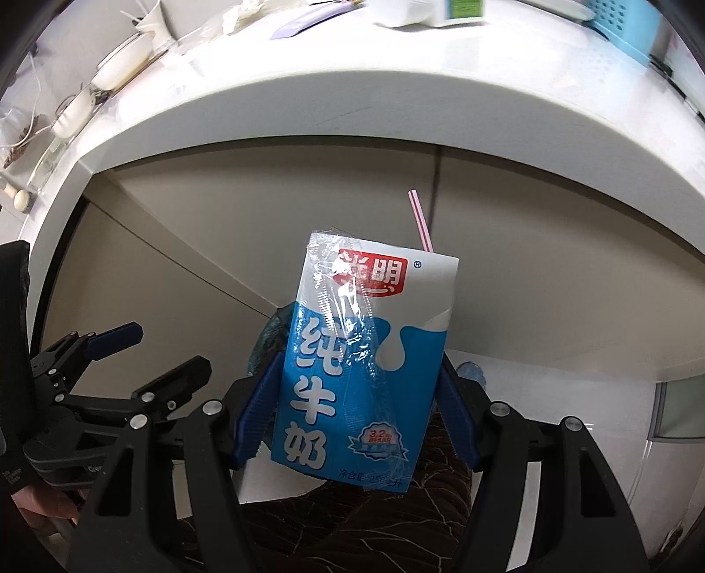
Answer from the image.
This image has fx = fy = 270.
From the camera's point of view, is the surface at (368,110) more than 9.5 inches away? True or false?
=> False.
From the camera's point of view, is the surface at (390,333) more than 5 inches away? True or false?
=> False.
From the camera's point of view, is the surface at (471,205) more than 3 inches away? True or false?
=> True.
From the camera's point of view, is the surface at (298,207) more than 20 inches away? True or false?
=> False.
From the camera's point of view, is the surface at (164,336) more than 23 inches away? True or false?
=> False.
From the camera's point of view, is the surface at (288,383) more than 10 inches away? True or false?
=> False.
